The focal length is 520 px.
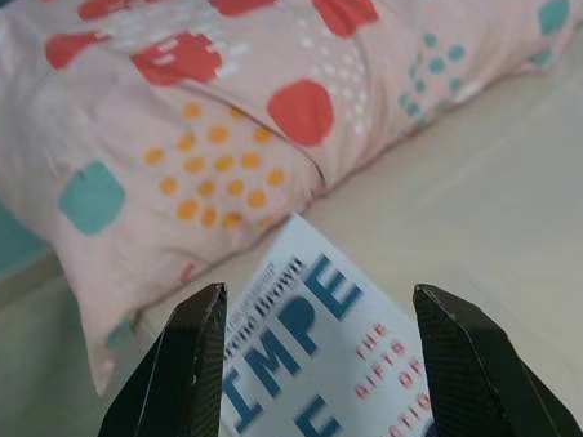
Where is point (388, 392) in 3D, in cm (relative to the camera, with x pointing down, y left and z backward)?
(10.0, -5.6, -30.1)

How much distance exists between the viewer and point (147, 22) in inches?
17.65

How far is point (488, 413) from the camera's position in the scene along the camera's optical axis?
0.076 m

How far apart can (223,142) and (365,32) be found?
0.158 m

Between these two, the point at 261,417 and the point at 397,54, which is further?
the point at 397,54

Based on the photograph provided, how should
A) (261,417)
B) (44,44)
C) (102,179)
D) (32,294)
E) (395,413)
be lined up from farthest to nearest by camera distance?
(32,294), (44,44), (102,179), (261,417), (395,413)

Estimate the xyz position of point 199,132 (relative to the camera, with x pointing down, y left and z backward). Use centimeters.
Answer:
(-6.5, 7.0, -40.2)

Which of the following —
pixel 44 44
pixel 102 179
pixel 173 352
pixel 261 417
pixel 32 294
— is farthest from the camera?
pixel 32 294

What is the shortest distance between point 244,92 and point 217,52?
0.042 metres

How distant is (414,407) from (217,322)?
0.722 feet

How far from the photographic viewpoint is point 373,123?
18.03 inches

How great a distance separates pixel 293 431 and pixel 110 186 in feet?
0.717

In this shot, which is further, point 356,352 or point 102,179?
point 102,179

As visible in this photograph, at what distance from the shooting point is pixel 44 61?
0.438 m

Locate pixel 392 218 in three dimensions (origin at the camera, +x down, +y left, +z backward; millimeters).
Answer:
(0, -86, -450)

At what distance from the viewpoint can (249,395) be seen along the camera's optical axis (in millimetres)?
353

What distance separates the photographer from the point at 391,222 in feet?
1.470

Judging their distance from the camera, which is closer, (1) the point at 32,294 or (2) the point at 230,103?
(2) the point at 230,103

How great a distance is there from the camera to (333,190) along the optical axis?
47.8 centimetres

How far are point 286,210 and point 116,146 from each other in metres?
0.142

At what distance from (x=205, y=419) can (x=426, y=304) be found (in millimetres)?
50

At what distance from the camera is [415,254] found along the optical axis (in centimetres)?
42.4

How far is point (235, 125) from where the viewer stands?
1.345 feet
